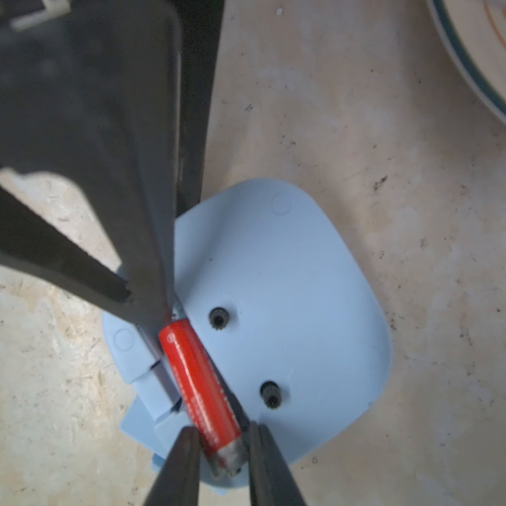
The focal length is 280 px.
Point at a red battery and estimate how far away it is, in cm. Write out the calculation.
Location: (206, 403)
Endpoints: (185, 405), (222, 390)
Apparent size = sqrt((222 - 185)^2 + (405 - 390)^2) = 40 px
True size: about 1.3 cm
Distance = focal length * true size / apparent size = 280 * 1.3 / 40 = 9.1 cm
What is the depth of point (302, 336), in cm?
9.8
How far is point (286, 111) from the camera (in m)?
0.137
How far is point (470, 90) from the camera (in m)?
0.134
